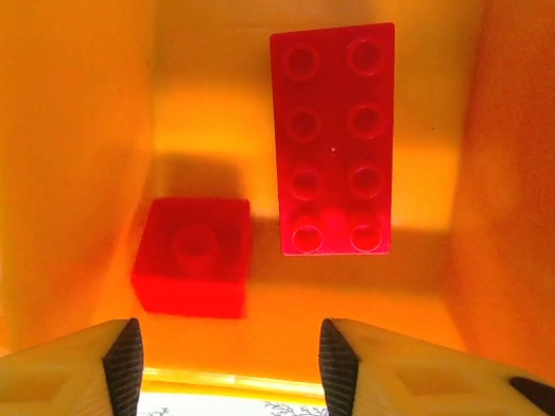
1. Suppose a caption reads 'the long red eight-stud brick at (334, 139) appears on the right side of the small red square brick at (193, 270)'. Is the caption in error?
No.
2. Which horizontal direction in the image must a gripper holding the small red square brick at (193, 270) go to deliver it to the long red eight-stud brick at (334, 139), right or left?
Right.
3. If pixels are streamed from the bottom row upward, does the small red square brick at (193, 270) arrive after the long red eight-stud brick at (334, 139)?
No.
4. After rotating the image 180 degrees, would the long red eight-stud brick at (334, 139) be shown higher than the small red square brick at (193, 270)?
No.
